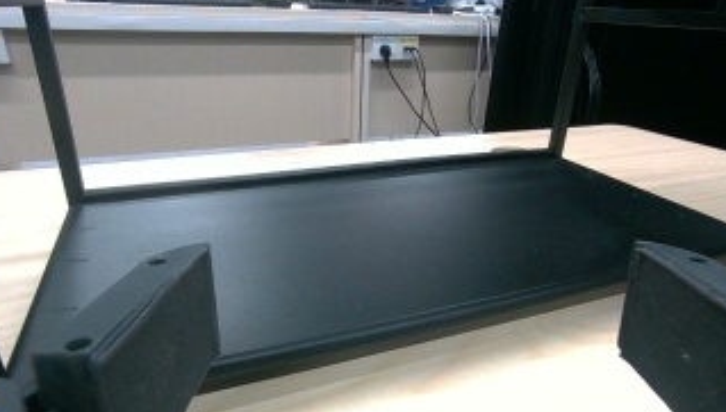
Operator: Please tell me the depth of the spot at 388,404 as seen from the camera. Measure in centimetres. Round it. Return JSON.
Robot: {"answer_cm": 17}
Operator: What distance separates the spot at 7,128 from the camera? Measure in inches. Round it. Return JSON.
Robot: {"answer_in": 50}
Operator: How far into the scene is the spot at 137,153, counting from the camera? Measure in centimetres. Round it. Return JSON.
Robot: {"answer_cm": 139}
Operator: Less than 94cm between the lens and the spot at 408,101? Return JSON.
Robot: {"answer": false}
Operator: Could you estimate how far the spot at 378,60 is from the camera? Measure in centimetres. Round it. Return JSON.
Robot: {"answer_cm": 155}
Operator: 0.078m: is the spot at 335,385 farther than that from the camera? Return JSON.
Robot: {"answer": true}
